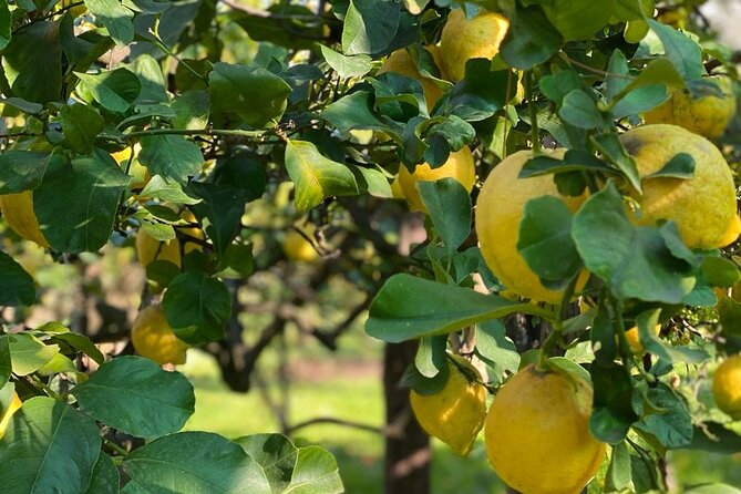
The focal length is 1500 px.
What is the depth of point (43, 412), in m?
0.98
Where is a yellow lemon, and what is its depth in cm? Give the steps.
Pixel: (507, 220)
Opposite edges: (511, 155), (520, 295)
Size in the image = sqrt((520 - 511)^2 + (295 - 155)^2) = 140 px
True size ≈ 7.9 cm
Depth = focal length * true size / size in the image = 1500 * 7.9 / 140 = 84.6 cm
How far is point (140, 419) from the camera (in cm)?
99.0
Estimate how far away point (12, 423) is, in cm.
97.1
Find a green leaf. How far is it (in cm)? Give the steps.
Pixel: (432, 308)
Opposite edges: (370, 310), (545, 310)
Size in the image = 545 - 370 = 175 px
True size ≈ 9.6 cm
Depth = focal length * true size / size in the image = 1500 * 9.6 / 175 = 82.3 cm
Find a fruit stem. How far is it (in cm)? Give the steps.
Pixel: (532, 112)
Opposite edges: (527, 71), (537, 153)
Size in the image = sqrt((537 - 527)^2 + (153 - 71)^2) = 83 px
True size ≈ 4.7 cm
Depth = focal length * true size / size in the image = 1500 * 4.7 / 83 = 84.9 cm
